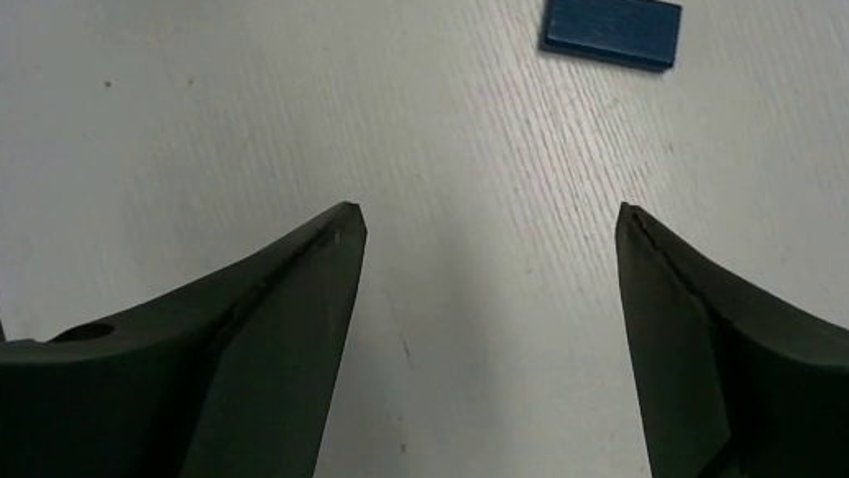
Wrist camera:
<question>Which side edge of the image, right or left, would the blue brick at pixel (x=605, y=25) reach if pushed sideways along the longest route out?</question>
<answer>left</answer>
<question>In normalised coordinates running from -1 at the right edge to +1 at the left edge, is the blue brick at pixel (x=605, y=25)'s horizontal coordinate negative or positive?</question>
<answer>negative</answer>
